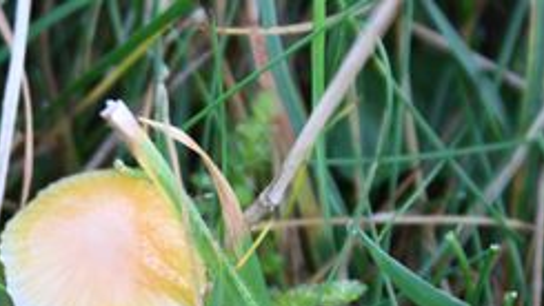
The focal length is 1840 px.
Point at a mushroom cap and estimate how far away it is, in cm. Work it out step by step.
Position in the image: (103, 262)
Opposite edges: (5, 231), (200, 291)
Apparent size = √((200 − 5)² + (291 − 231)²) = 204 px
Real size ≈ 2.7 cm
Distance = focal length × real size ÷ apparent size = 1840 × 2.7 ÷ 204 = 24.4 cm
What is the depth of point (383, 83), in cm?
28.9
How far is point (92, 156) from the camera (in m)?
0.283
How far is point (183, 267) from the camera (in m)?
0.239
